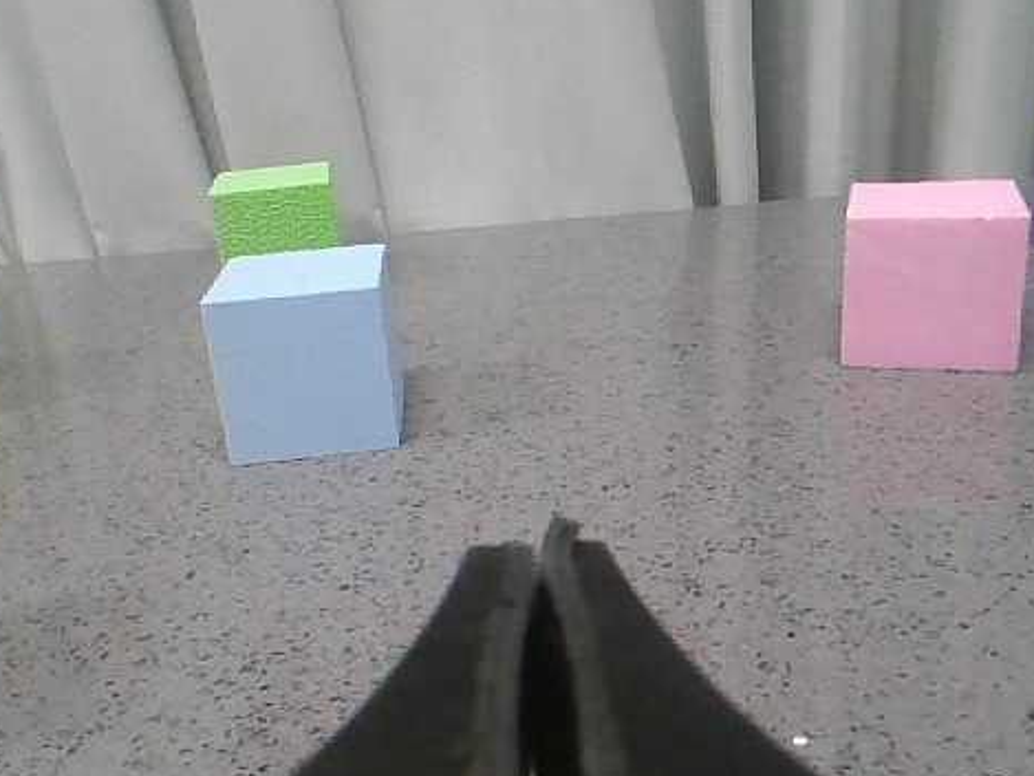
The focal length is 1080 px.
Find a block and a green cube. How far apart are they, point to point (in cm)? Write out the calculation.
Block: at (935, 250), depth ≈ 39.4 cm
Green cube: at (270, 210), depth ≈ 54.8 cm
Difference across the image ≈ 28.2 cm
Depth difference = 54.8 - 39.4 = 15.4 cm
Distance = √(difference across the image² + depth difference²) = √(28.2² + 15.4²) = 32.1 cm
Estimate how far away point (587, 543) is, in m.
0.119
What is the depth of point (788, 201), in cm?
68.3
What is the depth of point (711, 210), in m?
0.675
